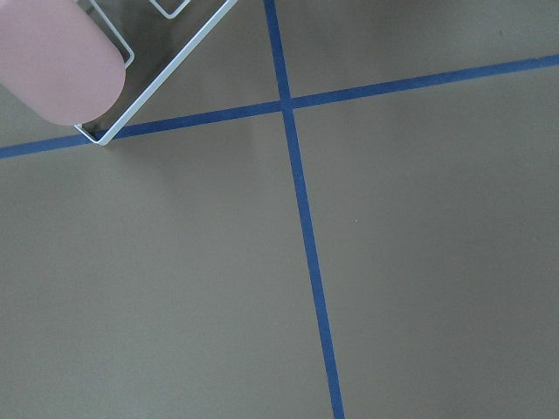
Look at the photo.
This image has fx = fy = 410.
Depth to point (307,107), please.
37.3 centimeters
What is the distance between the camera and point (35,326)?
37.4 centimeters
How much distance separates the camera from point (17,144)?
37.3 centimeters
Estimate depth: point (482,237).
37.5 centimeters
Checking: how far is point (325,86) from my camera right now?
37.3 centimeters
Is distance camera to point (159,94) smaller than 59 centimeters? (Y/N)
Y
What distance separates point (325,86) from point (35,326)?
34.7 centimeters
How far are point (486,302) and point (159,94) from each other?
35.7 centimeters
